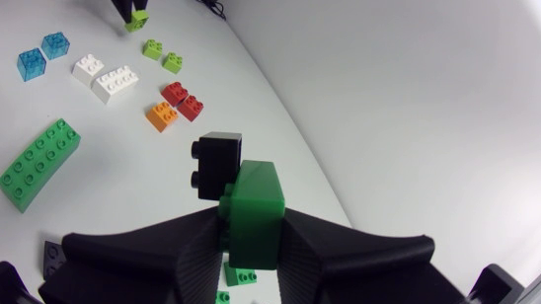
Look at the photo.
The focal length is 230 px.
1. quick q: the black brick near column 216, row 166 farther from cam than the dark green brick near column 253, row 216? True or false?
true
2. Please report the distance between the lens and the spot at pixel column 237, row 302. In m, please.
Approximately 0.221 m.
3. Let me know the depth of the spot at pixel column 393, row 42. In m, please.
It's roughly 0.600 m from the lens.
